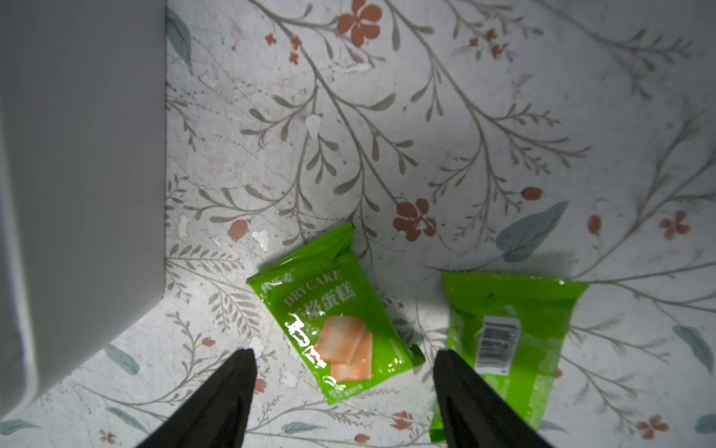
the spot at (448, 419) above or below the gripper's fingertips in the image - Below
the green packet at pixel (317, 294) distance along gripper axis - 2.0 centimetres
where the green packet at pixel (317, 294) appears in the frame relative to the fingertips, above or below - Above
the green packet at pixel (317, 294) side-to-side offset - Left by 1.3 centimetres
